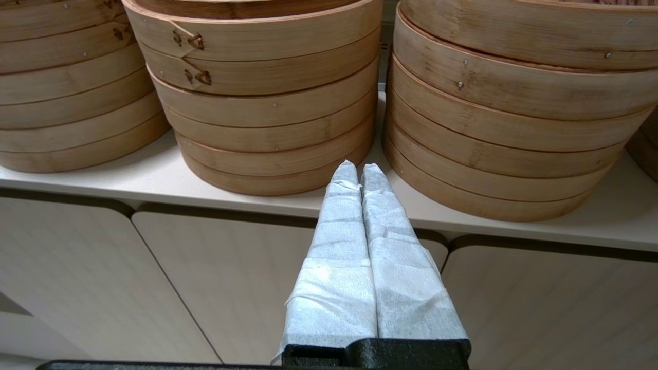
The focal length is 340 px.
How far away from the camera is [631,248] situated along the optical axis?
358mm

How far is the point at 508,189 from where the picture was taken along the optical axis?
339mm

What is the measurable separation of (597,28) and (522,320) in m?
0.423

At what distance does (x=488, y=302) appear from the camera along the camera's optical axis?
18.84 inches

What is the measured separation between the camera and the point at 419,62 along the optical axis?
0.320m

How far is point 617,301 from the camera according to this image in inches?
16.80

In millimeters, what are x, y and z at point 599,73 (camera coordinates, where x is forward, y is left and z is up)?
(250, -202, 89)

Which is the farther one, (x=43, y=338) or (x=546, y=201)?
(x=43, y=338)

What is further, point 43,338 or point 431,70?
point 43,338

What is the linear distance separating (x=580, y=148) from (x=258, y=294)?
48.4cm

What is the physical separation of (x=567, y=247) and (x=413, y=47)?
0.286m

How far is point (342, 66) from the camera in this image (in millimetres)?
324

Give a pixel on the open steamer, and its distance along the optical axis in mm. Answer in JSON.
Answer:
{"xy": [267, 102], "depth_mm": 315}

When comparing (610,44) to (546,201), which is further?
(546,201)

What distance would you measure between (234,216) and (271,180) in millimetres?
82

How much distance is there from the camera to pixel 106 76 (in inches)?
15.62

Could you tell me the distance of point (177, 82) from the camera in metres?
0.318

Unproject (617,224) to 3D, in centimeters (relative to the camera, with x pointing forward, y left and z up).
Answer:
(36.5, -31.4, -3.6)
